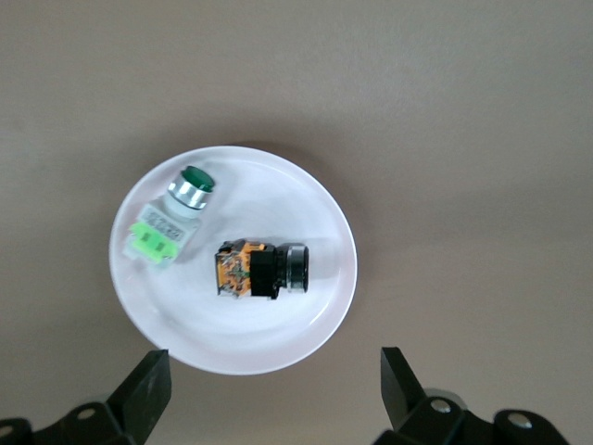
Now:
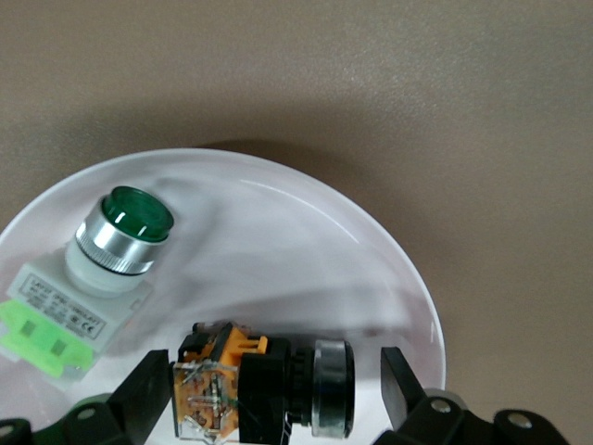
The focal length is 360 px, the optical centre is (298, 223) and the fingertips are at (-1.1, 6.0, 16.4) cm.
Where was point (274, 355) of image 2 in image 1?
[268, 250]
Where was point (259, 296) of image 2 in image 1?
[259, 224]
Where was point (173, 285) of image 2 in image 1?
[213, 219]
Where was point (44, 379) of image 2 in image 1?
[148, 268]
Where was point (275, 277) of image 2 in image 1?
[267, 213]
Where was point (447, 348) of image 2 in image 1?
[362, 254]
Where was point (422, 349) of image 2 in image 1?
[345, 251]
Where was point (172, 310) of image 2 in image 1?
[213, 234]
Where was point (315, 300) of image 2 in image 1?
[289, 225]
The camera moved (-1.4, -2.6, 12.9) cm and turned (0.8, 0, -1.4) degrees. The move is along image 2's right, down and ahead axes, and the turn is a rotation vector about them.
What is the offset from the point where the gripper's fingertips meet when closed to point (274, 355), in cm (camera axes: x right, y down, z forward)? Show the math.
Same point in image 1: (268, 250)
Lens distortion: small
Corrected for the turn = (268, 250) rotated by (-0.8, 0, 1.4) degrees = (267, 254)
Disparity in y = 254 - 355 = -101 px
Pixels from centre = 254 - 223 = 31 px
Depth = (focal length · move down - pixels from centre · move ahead) / disparity = (360 · (-2.6) - 31 · 12.9) / (-101) = (-936 - 399.9) / (-101) = -1335.9 / (-101) = 13.2 cm
Right of the camera = (x - centre x) · depth / focal length = (274 - 298) · 13.2 / 360 = -0.9 cm
Down from the camera = (y - centre y) · depth / focal length = (355 - 223) · 13.2 / 360 = 4.8 cm
Offset = (right, down, depth) - fingertips = (-0.9, 4.8, 13.2) - (-1.1, 6.0, 16.4) = (0.2, -1.2, -3.2) cm
If I closed now, would that point be between the fingertips? maybe
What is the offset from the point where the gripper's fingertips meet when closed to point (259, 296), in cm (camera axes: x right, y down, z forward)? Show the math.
Same point in image 1: (259, 224)
Lens distortion: small
Corrected for the turn = (259, 224) rotated by (-0.8, 0, 1.4) degrees = (259, 228)
Disparity in y = 228 - 296 = -68 px
Pixels from centre = 228 - 223 = 5 px
Depth = (focal length · move down - pixels from centre · move ahead) / disparity = (360 · (-2.6) - 5 · 12.9) / (-68) = (-936 - 64.5) / (-68) = -1000.5 / (-68) = 14.7 cm
Right of the camera = (x - centre x) · depth / focal length = (259 - 298) · 14.7 / 360 = -1.6 cm
Down from the camera = (y - centre y) · depth / focal length = (296 - 223) · 14.7 / 360 = 3.0 cm
Offset = (right, down, depth) - fingertips = (-1.6, 3.0, 14.7) - (-1.1, 6.0, 16.4) = (-0.5, -3.0, -1.7) cm
If I closed now, would that point be between the fingertips? no
